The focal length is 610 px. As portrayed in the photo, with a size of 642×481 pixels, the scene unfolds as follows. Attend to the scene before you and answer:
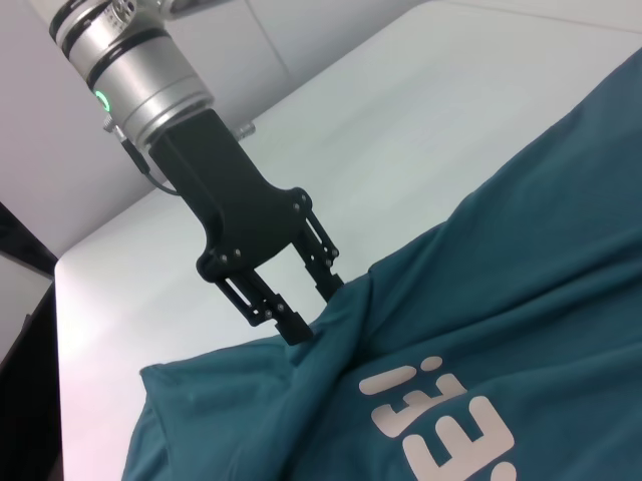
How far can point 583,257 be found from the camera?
13.50 inches

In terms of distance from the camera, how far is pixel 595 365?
0.30m

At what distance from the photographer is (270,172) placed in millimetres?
651

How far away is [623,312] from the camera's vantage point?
31.9 cm

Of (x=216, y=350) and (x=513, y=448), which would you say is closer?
(x=513, y=448)

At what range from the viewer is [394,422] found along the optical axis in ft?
1.06

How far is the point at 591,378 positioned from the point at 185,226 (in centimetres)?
46.6

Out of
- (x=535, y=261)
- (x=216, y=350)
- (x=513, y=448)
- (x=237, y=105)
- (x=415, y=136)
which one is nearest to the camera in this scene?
(x=513, y=448)

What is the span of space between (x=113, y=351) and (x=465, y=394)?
0.35 meters

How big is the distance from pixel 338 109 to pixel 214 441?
0.42 m

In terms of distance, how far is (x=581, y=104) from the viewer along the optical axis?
0.47 meters

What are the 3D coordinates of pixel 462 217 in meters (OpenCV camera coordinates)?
(0.094, -0.017, 0.421)

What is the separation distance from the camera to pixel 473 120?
53.3cm

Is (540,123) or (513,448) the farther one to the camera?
(540,123)

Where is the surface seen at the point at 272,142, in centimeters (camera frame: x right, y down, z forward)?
(-6.3, -11.7, 70.5)

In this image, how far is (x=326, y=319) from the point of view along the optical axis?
40.2cm

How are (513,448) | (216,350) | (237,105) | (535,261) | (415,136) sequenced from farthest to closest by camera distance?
(237,105), (415,136), (216,350), (535,261), (513,448)

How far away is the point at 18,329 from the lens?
162.9 cm

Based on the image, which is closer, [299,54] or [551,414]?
[551,414]

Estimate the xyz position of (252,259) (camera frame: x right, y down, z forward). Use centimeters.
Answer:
(-4.1, 0.9, 33.4)

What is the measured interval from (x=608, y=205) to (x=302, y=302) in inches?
8.74

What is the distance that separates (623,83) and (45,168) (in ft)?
1.99

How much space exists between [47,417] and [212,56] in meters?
0.49
